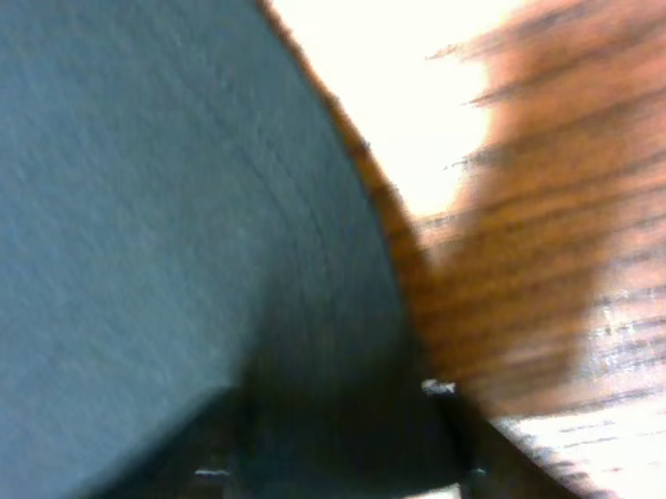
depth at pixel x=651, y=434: 8.6cm
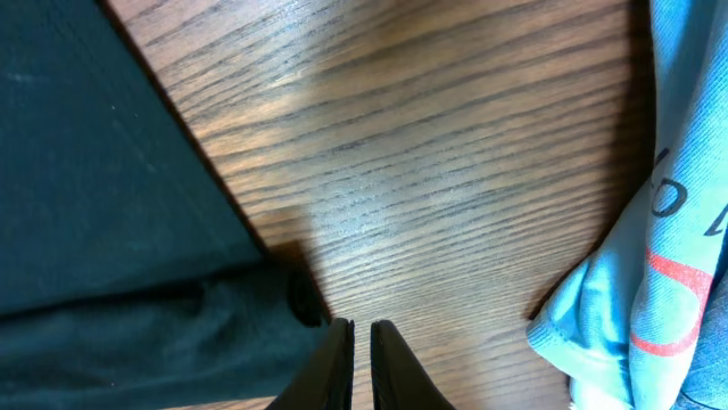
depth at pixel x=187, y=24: 11.9cm
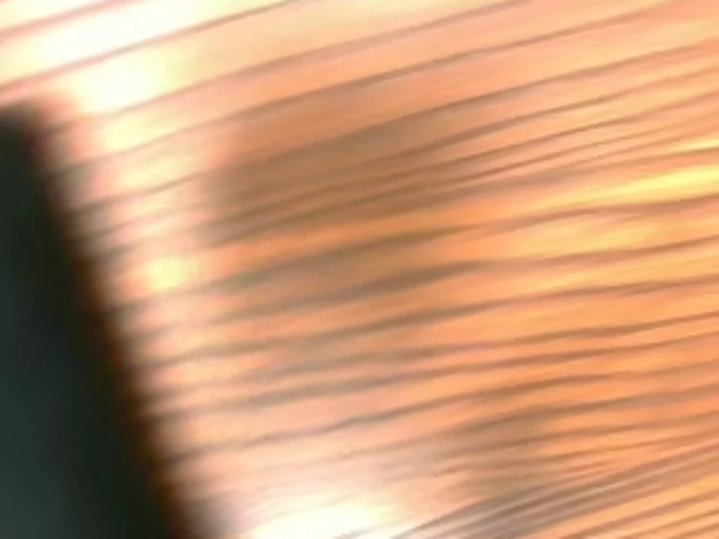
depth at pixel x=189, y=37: 16.8cm
